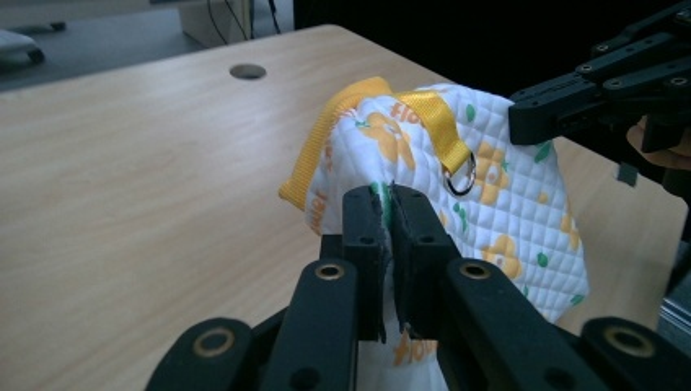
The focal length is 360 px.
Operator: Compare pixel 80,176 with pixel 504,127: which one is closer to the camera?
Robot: Pixel 504,127, it seems.
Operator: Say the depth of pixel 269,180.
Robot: I'd say 335 millimeters.
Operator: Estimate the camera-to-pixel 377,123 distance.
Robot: It's roughly 135 millimeters from the lens.
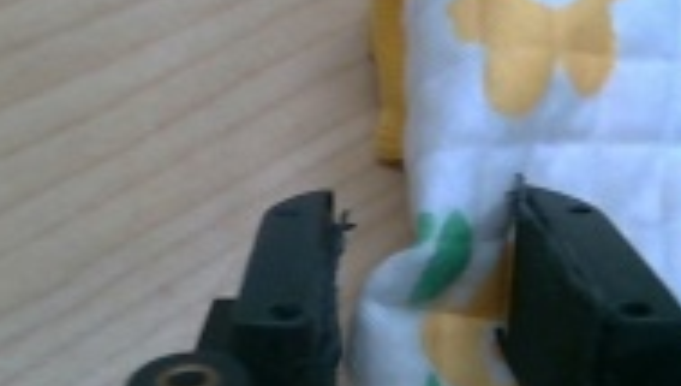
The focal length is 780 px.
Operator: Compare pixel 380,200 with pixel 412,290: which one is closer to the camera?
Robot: Pixel 412,290, it seems.
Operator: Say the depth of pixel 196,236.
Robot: I'd say 133 millimeters.
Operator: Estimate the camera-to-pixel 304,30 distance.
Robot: It's roughly 161 millimeters from the lens.
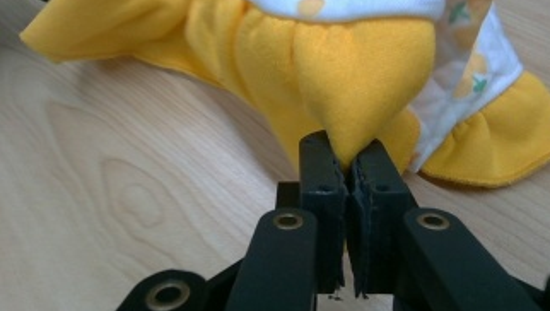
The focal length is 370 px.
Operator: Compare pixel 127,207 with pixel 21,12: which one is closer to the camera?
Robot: Pixel 127,207, it seems.
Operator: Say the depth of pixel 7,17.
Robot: I'd say 249 millimeters.
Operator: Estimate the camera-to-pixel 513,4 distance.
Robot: It's roughly 179 millimeters from the lens.
